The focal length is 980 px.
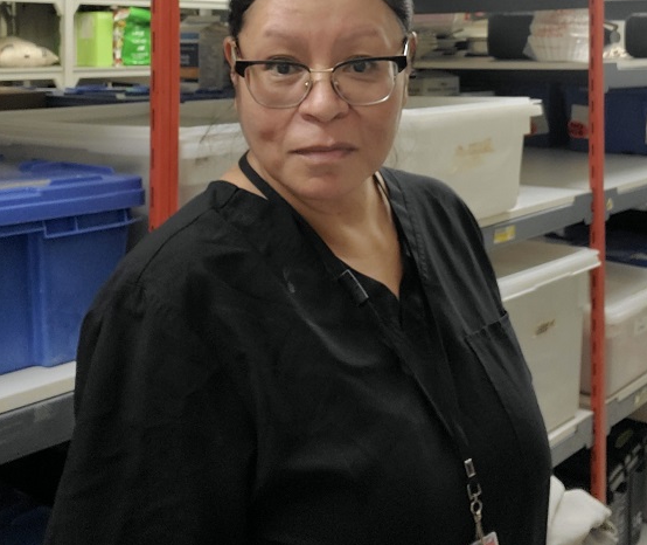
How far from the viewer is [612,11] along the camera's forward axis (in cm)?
390

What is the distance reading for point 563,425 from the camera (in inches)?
94.4

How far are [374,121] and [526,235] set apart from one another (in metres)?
1.20

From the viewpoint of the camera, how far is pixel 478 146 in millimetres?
1995

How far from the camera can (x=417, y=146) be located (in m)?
1.84

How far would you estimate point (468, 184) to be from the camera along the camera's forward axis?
78.6 inches

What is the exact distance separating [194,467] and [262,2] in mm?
481

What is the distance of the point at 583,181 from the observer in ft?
8.36

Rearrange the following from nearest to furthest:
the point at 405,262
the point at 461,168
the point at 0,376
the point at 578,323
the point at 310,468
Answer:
the point at 310,468, the point at 405,262, the point at 0,376, the point at 461,168, the point at 578,323

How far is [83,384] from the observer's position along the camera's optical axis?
0.99m

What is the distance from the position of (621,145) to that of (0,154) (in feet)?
7.06

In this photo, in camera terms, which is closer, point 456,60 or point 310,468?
point 310,468

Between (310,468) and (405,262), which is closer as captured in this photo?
(310,468)

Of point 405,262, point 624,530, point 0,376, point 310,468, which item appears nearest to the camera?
point 310,468

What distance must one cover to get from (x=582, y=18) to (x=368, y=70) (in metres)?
1.79

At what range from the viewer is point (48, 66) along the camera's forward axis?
4.71 m

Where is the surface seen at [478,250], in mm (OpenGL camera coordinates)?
(212, 30, -1333)

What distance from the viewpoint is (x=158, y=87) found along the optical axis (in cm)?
138

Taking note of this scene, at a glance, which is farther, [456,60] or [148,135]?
[456,60]

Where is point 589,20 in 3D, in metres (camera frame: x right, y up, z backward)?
(0.65, 0.62, -2.40)

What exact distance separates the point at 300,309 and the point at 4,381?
0.56 m

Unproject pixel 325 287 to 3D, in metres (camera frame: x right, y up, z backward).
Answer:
(0.00, -0.02, -1.05)

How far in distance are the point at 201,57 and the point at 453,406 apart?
1.70 m
